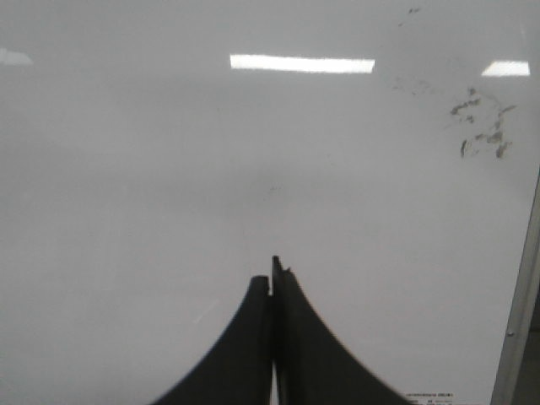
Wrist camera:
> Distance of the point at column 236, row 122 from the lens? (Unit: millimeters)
337 millimeters
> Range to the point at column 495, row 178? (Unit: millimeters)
350 millimeters
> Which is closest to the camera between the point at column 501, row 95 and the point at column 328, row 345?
the point at column 328, row 345
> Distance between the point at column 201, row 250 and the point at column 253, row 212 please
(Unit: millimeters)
59 millimeters
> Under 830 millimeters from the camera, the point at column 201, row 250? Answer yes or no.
yes
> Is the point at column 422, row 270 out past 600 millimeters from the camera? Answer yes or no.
no
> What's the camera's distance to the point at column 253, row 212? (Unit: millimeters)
359 millimeters
